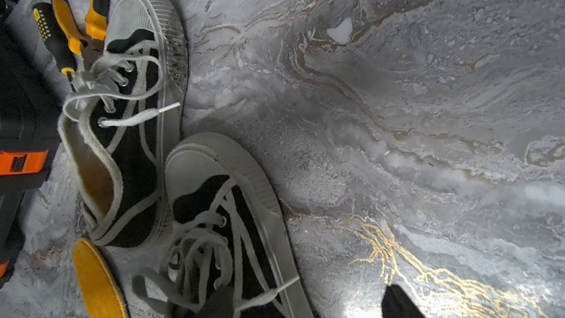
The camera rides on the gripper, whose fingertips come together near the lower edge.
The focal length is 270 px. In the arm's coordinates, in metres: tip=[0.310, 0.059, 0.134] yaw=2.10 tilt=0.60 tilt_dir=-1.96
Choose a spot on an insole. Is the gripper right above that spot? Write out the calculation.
Insole: at (106, 300)
Where the gripper would land: (374, 218)
Offset right in the picture ~ -0.338 m
Offset up in the picture ~ -0.131 m
Picture right, in the arm's axes = (cos(yaw), sin(yaw)) = (cos(2.10), sin(2.10)) = (-0.505, 0.863)
Picture up, in the arm's axes = (-sin(yaw), cos(yaw)) = (-0.863, -0.505)
Move = offset right * picture right + offset up * picture up = -0.338 * (-0.505, 0.863) + (-0.131) * (-0.863, -0.505) = (0.284, -0.226) m
Goal = tip + move = (0.310, 0.059) + (0.284, -0.226) = (0.594, -0.167) m
Distance to move = sqrt(0.284**2 + (-0.226)**2) = 0.363 m
Lined up (within 0.02 m)? 0.363 >= 0.02, so no
